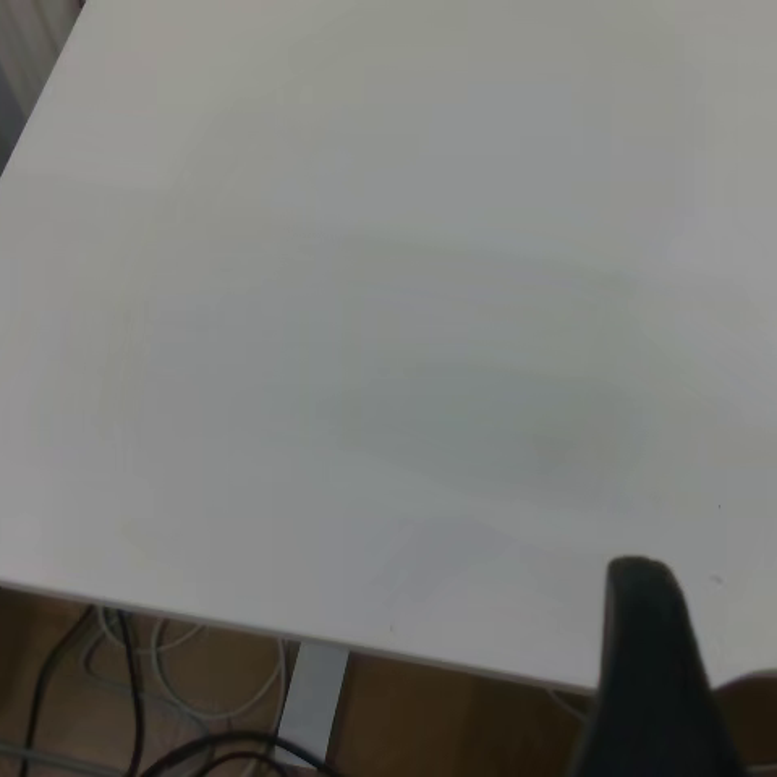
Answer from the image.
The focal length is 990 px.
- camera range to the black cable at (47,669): 1200 millimetres.
